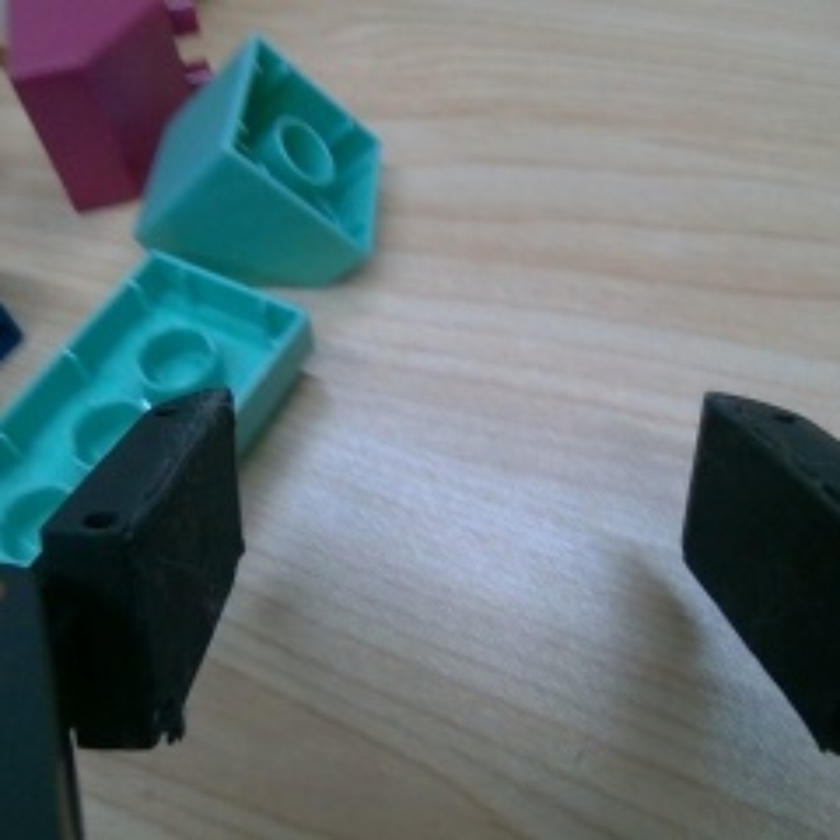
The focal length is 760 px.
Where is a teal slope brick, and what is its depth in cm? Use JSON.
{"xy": [260, 190], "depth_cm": 12.3}
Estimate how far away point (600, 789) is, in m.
0.097
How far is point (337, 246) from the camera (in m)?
0.133
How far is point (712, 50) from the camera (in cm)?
17.8
